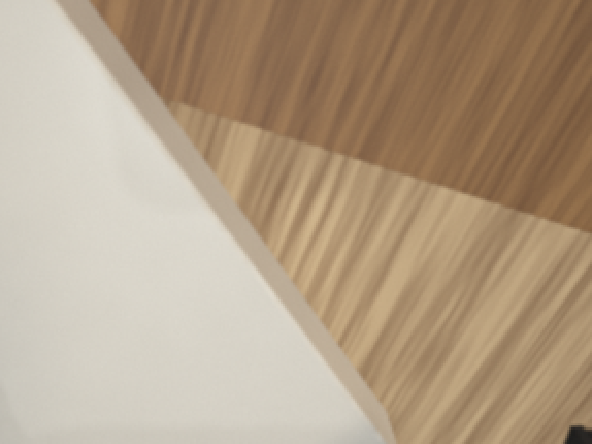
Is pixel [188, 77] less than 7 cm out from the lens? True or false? false
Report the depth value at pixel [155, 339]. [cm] 12.5 cm
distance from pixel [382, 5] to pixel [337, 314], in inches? 2.6 in
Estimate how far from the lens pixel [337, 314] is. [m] 0.151 m
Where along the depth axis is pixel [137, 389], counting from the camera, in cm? 13.0 cm
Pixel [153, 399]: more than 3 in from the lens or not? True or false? true
